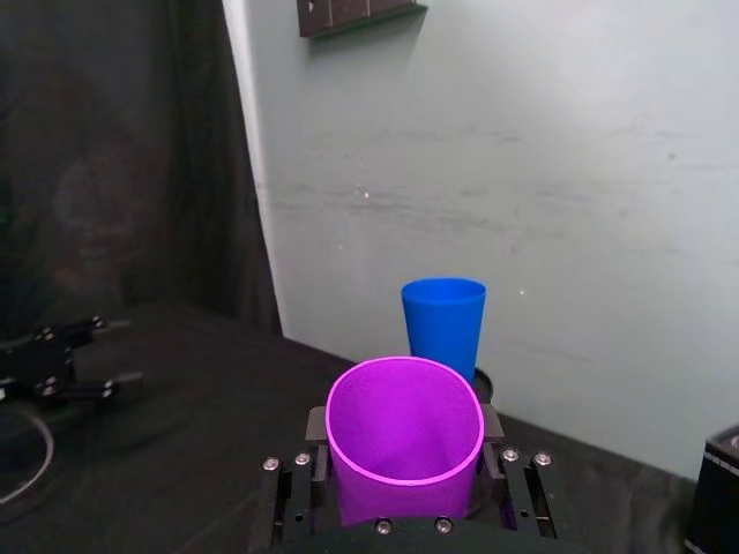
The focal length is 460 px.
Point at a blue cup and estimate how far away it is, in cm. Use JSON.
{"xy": [445, 308], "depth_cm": 30.9}
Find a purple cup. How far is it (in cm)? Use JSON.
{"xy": [404, 416], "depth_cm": 17.3}
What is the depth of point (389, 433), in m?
0.175
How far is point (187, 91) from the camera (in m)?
0.888
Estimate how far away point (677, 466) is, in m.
0.640
